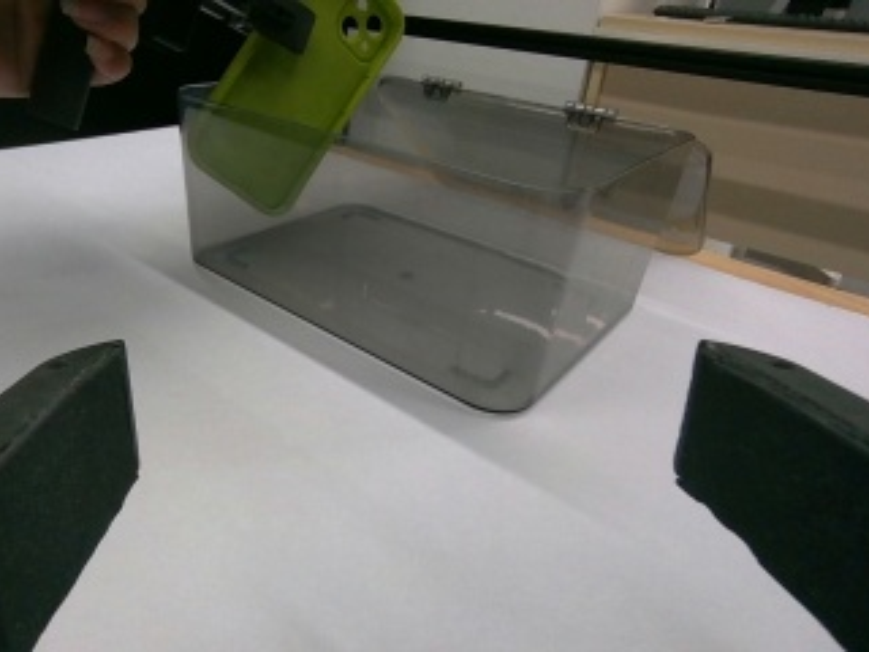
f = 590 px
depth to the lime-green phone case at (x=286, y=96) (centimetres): 34.6
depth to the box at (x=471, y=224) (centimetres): 22.1
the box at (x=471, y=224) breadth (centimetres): 24.9
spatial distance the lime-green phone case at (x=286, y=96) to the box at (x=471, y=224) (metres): 0.179
